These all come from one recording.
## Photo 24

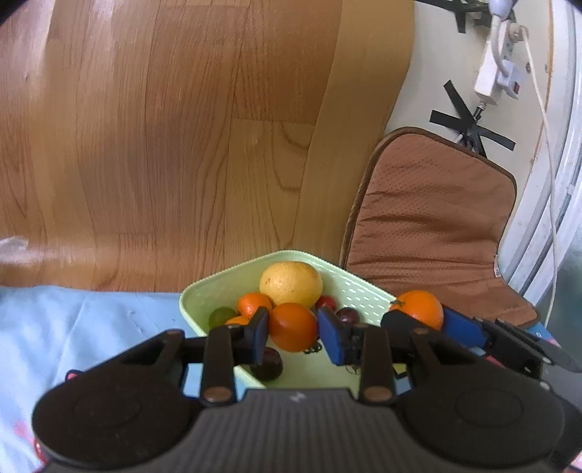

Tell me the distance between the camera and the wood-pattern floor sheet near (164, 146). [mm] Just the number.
243
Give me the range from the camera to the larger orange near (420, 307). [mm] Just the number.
158
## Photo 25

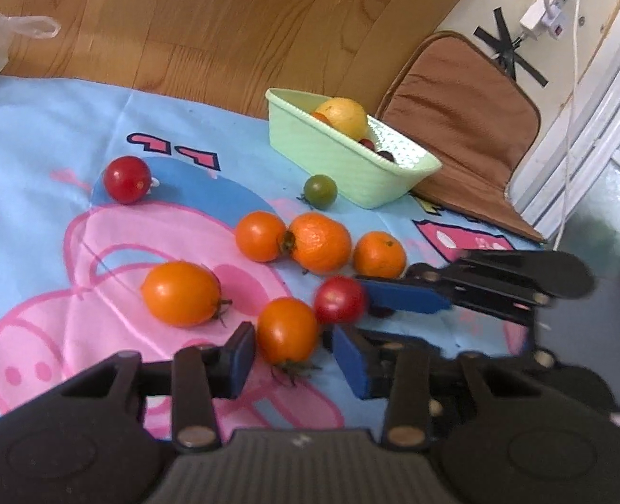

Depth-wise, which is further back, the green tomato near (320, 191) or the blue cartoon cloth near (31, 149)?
green tomato
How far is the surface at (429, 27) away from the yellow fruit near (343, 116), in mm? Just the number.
210
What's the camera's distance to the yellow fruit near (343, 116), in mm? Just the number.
380
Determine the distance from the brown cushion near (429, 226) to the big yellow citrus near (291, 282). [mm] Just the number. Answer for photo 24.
247
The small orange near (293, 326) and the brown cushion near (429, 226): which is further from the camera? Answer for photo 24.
brown cushion
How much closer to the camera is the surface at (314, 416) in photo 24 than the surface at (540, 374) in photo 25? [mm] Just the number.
73
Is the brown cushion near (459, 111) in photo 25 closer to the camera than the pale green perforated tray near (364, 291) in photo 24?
No.
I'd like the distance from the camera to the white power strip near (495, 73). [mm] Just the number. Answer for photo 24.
231
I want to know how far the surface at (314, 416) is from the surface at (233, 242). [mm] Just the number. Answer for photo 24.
303
